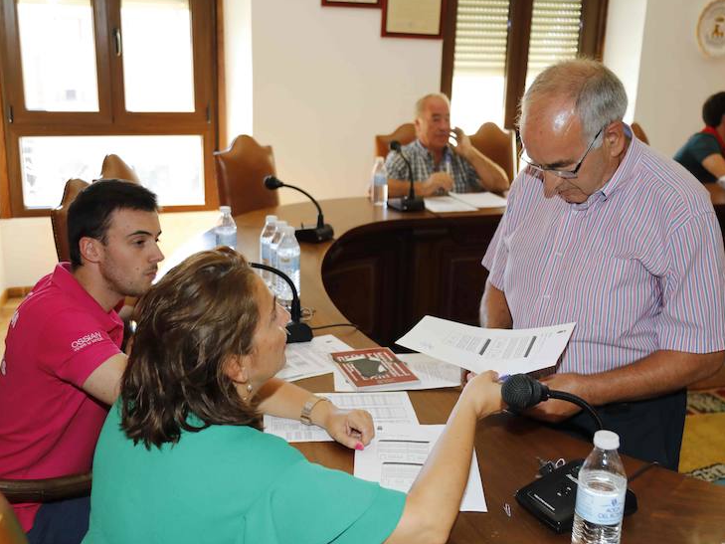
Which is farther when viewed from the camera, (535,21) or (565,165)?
(535,21)

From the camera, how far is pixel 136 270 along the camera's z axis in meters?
1.74

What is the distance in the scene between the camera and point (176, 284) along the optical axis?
1068mm

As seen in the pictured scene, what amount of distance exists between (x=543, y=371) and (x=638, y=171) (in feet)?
1.79

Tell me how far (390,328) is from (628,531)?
102 inches

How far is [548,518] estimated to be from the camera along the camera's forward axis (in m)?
1.15

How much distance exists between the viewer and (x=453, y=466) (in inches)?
44.3

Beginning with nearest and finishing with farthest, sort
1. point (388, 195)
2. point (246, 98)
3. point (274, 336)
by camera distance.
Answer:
point (274, 336) → point (388, 195) → point (246, 98)

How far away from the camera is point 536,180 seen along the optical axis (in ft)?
6.34

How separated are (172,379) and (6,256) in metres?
4.13

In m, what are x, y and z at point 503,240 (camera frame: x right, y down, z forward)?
(0.40, -0.09, 2.03)

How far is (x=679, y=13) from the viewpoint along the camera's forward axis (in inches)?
207

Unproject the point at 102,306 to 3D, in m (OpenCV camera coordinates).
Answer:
(-0.63, 0.08, 1.75)

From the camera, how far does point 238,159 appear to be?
3662 millimetres

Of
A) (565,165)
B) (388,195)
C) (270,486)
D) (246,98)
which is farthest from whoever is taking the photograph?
(246,98)

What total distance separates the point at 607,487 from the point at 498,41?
473 centimetres

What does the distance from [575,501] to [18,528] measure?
2.68 ft

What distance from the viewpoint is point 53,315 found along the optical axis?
154cm

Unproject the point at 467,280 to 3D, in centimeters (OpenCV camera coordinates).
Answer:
(56, 5, 384)

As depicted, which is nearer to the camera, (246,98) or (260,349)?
(260,349)

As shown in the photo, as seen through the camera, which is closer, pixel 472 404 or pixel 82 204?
pixel 472 404

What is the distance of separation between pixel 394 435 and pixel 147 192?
889 millimetres

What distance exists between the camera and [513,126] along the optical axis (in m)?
5.58
